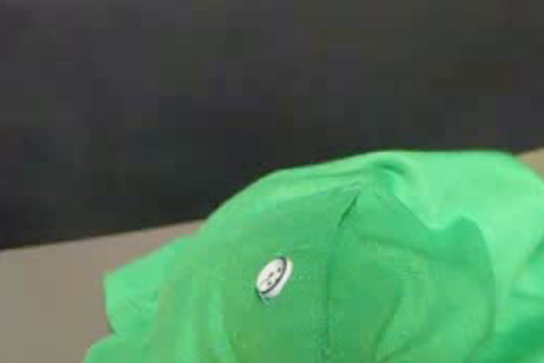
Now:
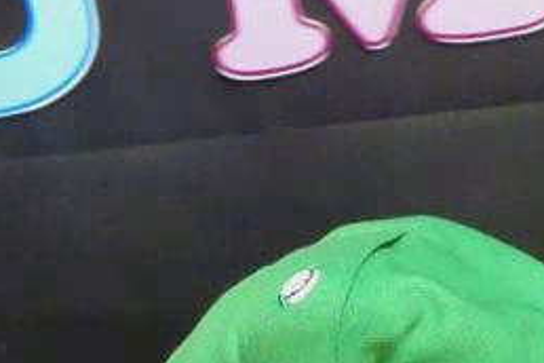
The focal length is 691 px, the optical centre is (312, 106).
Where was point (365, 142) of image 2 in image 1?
[49, 8]
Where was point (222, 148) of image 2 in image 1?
out of view
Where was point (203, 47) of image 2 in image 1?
out of view
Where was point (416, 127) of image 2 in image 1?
out of view
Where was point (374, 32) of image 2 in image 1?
out of view
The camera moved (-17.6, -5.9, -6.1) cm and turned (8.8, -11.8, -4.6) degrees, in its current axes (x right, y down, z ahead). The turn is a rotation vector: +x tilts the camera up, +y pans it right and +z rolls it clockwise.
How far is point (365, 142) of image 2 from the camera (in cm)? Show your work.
In image 1: (49, 8)
Lens distortion: too large to triangulate
Estimated depth ≈ 71.9 cm
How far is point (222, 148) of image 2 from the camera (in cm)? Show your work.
In image 1: out of view, so can't triangulate
Estimated depth ≈ 72.5 cm
